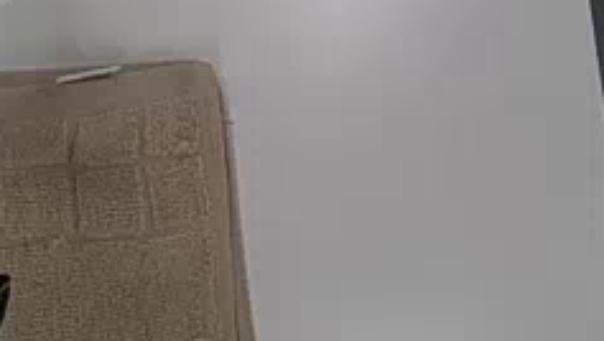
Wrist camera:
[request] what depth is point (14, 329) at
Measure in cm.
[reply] Point (14, 329) sits about 21.3 cm away.
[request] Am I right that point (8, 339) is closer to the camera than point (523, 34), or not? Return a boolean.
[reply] True
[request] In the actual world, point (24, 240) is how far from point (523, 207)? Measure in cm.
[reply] Approximately 27.9 cm.
